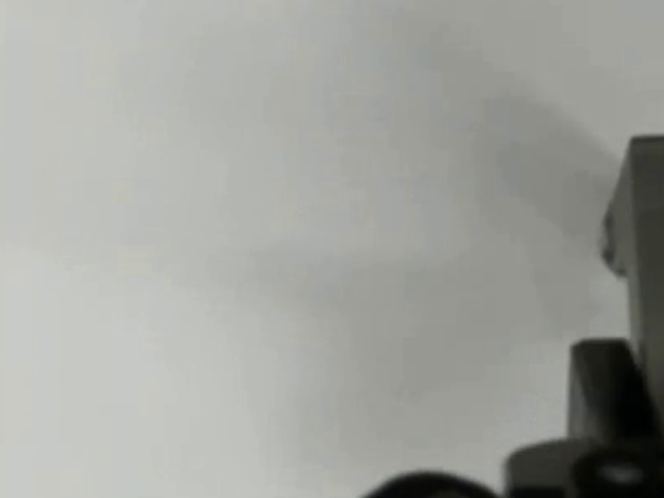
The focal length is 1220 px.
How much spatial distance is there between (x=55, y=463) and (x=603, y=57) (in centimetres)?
12.0

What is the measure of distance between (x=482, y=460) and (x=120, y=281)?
0.232 feet

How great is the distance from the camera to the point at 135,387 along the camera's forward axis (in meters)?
0.212

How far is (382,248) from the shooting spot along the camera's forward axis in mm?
215

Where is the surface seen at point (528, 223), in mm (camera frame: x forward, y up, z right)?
(213, 5, 35)

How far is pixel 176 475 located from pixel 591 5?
0.371 feet

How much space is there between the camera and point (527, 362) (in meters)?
0.205

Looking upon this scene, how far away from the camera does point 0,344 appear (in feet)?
0.714

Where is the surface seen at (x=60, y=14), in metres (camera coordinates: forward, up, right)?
(0.236, 0.044, -0.050)

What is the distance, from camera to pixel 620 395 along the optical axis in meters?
0.146

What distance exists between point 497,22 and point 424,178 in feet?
0.110

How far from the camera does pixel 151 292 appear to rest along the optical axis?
0.217 m

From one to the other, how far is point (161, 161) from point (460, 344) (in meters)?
0.064

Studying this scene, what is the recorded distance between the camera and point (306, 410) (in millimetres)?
207

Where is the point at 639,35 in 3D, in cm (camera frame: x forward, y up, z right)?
(22.2, 3.9, 5.7)

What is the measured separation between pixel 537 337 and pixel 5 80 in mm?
108

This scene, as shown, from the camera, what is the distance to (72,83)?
0.760 feet

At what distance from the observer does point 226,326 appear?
21.4cm
